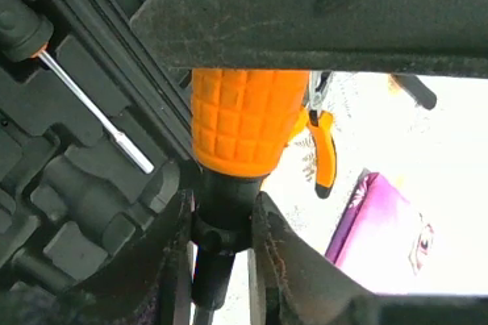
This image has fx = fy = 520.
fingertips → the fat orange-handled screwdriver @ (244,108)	49 millimeters.
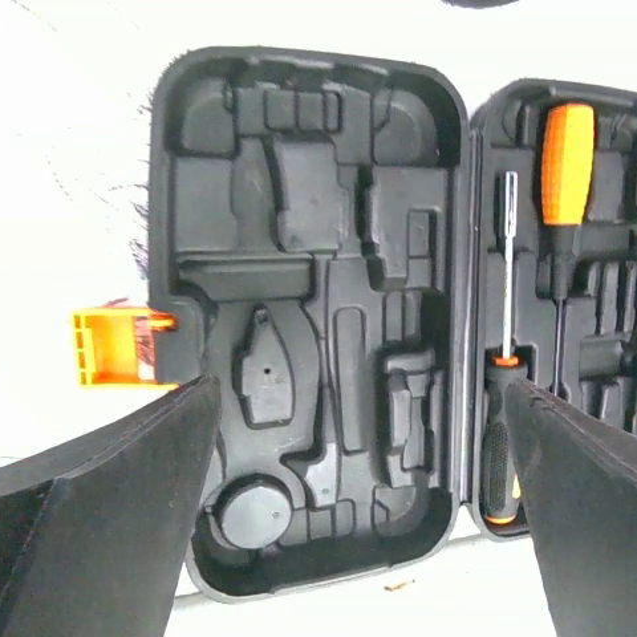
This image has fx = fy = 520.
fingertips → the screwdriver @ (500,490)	179 millimeters.
